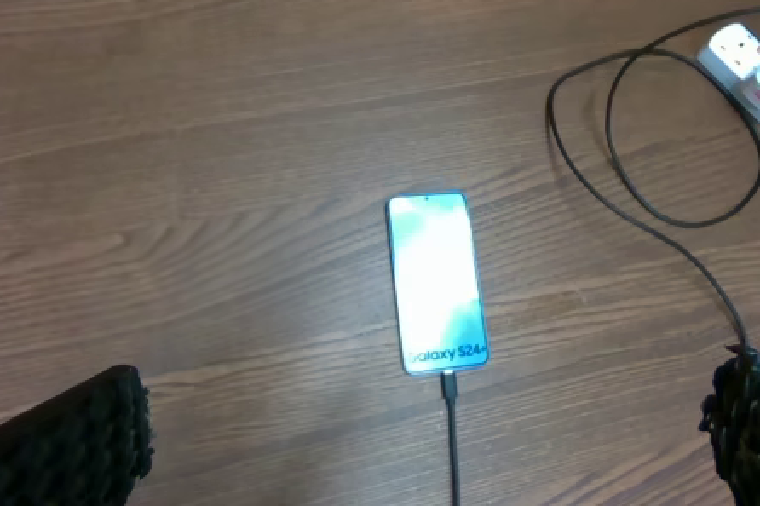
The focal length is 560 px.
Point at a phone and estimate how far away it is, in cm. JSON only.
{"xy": [437, 287], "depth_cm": 49.3}
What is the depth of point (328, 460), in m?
0.443
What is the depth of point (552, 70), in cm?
59.0
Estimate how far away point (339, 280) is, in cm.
48.7
